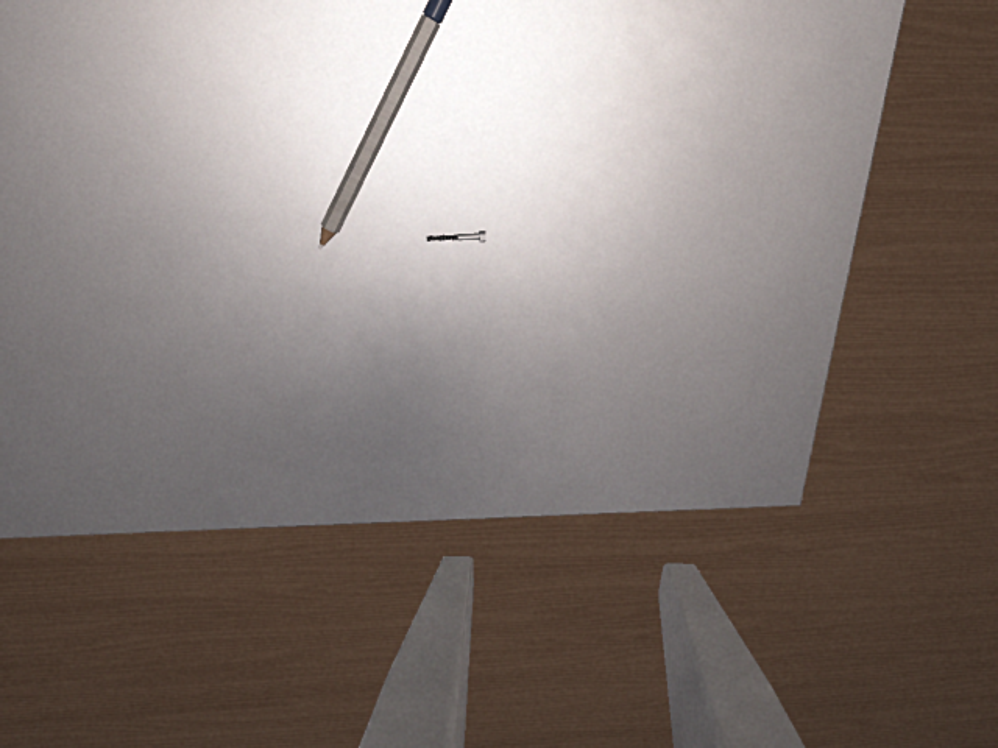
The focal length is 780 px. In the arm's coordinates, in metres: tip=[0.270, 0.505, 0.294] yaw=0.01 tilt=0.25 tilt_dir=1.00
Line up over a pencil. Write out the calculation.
Pencil: at (384, 117)
Where the gripper would land: (471, 247)
Gap right in the image ≈ -0.036 m
Gap up in the image ≈ 0.057 m
Image right, in the arm's axes = (cos(yaw), sin(yaw)) = (cos(0.01), sin(0.01)) = (1.000, 0.010)
Image up, in the arm's axes = (-sin(yaw), cos(yaw)) = (-0.010, 1.000)
Move = gap right × image right + gap up × image up = -0.036 × (1.000, 0.010) + 0.057 × (-0.010, 1.000) = (-0.037, 0.057) m
New position = tip + move = (0.270, 0.505) + (-0.037, 0.057) = (0.233, 0.562) m
Length of the move = √((-0.037)² + 0.057²) = 0.068 m
Lined up before the move (within 0.02 m)? 0.068 ≥ 0.02, so no
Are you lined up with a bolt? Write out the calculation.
Bolt: at (459, 237)
Where the gripper would land: (471, 247)
Gap right in the image ≈ -0.006 m
Gap up in the image ≈ 0.006 m
Image right, in the arm's axes = (cos(yaw), sin(yaw)) = (cos(0.01), sin(0.01)) = (1.000, 0.010)
Image up, in the arm's axes = (-sin(yaw), cos(yaw)) = (-0.010, 1.000)
Move = gap right × image right + gap up × image up = -0.006 × (1.000, 0.010) + 0.006 × (-0.010, 1.000) = (-0.006, 0.006) m
New position = tip + move = (0.270, 0.505) + (-0.006, 0.006) = (0.264, 0.511) m
Length of the move = √((-0.006)² + 0.006²) = 0.008 m
Lined up (within 0.02 m)? 0.008 < 0.02, so yes
